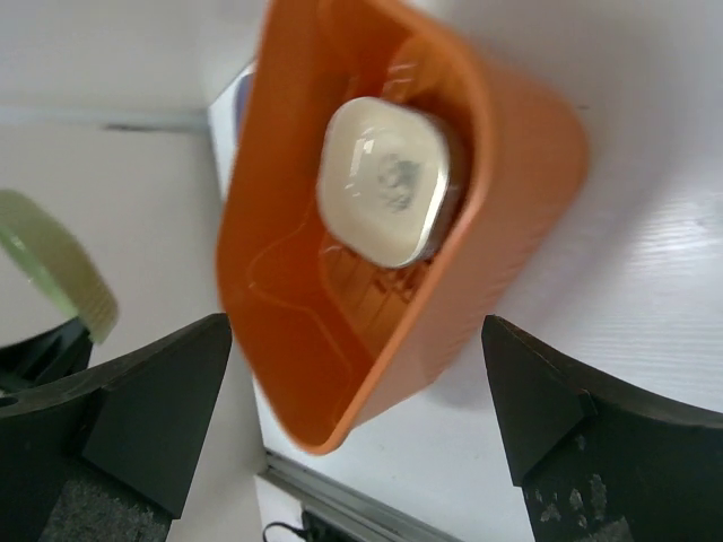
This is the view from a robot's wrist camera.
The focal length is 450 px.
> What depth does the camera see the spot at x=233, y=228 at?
It's 50.1 cm away.
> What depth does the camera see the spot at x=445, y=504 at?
It's 51.5 cm away.
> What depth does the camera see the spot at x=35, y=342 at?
It's 40.8 cm away.
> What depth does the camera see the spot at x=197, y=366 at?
It's 12.2 cm away.
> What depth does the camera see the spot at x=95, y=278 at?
It's 37.2 cm away.
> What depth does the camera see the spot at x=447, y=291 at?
It's 28.8 cm away.
